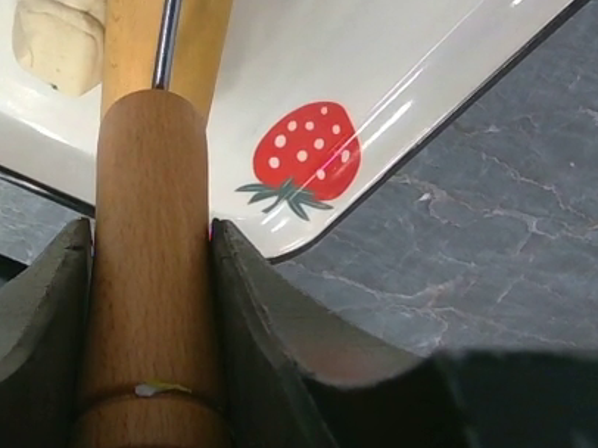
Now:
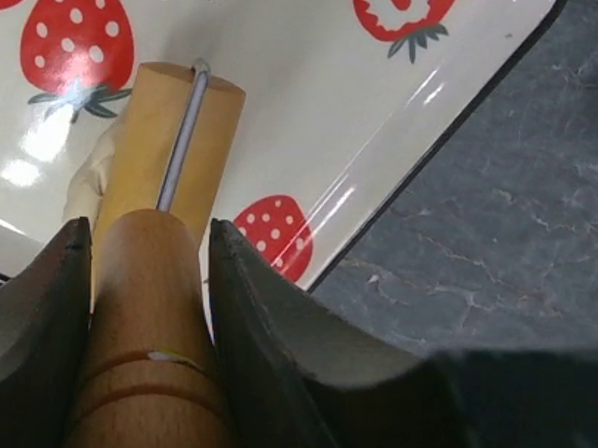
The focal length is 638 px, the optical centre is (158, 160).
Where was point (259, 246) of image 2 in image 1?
[300, 159]
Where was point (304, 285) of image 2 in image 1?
[345, 203]
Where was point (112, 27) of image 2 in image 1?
out of view
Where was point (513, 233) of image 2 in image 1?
[595, 158]
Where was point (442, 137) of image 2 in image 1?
[527, 45]
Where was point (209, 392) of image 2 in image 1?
on the gripper
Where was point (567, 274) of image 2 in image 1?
out of view
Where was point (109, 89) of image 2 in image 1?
out of view
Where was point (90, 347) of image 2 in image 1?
on the gripper
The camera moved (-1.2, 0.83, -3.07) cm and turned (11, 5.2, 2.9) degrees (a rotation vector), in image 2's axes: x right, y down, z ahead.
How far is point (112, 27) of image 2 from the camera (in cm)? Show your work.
Match in image 1: out of view, so can't triangulate
Depth ≈ 25.6 cm
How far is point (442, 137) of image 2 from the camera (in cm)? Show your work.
Match in image 1: (527, 45)
Lens distortion: small
Corrected for the turn = (527, 45) rotated by (-11, -5.2, -2.9) degrees = (445, 155)
Parallax in y = 155 − 137 = 18 px
Pixels from centre = 155 − 160 = -5 px
Depth = (focal length × move down − pixels from centre × move ahead) ÷ parallax = (638 × 0.83 − (-5) × (-3.07)) ÷ 18 = (529.54 − 15.35) ÷ 18 = 514.19 ÷ 18 = 28.6 cm
